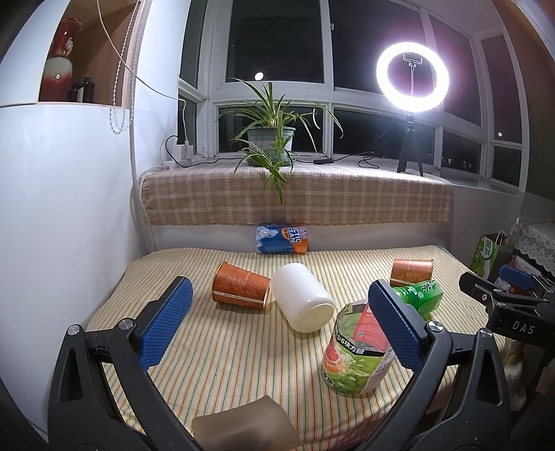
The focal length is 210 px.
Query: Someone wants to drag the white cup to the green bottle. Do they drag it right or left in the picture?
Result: right
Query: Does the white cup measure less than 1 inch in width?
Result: no
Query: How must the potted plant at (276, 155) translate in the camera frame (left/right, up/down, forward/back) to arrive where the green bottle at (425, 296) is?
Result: right: 9.4 inches, then down: 10.7 inches, then back: 8.7 inches
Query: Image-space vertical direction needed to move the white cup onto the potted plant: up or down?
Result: up
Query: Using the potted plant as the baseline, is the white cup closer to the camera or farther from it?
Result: closer
